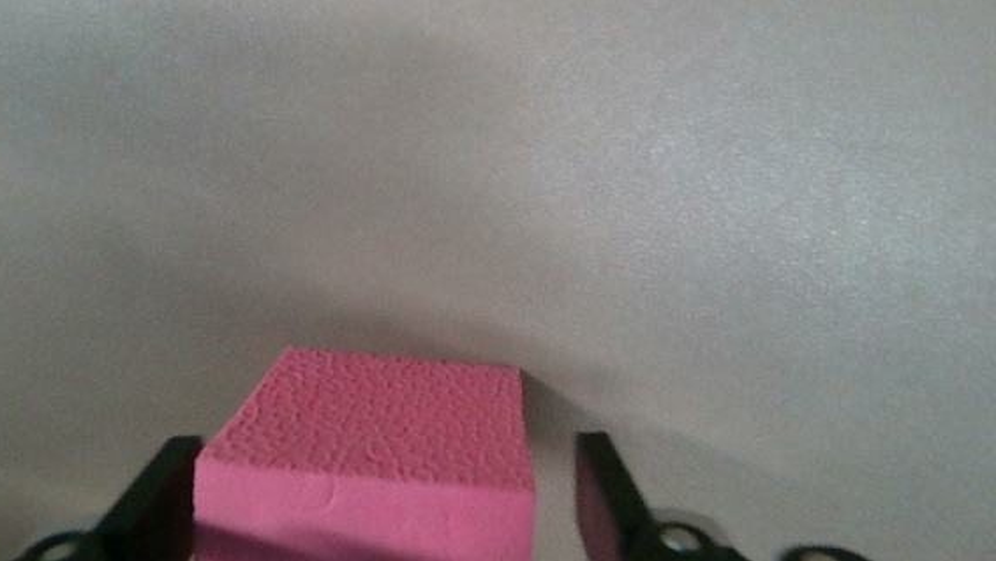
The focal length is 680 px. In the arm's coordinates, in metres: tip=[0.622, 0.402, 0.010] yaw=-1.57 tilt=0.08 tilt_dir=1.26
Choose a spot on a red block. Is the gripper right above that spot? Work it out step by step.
Red block: pixel (365, 487)
Where the gripper would land: (391, 447)
Offset right in the picture ≈ 0.002 m
Offset up in the picture ≈ 0.017 m (measured parallel to the ground, though from here the point appears below the landing spot)
Picture right, in the arm's axes = (cos(yaw), sin(yaw)) = (cos(-1.57), sin(-1.57)) = (0.001, -1.000)
Picture up, in the arm's axes = (-sin(yaw), cos(yaw)) = (1.000, 0.001)
Move = offset right × picture right + offset up × picture up = 0.002 × (0.001, -1.000) + 0.017 × (1.000, 0.001) = (0.017, -0.002) m
Target = tip + move = (0.622, 0.402) + (0.017, -0.002) = (0.639, 0.400) m
Distance to move = √(0.017² + (-0.002)²) = 0.017 m
Lined up (within 0.02 m)? 0.017 < 0.02, so yes
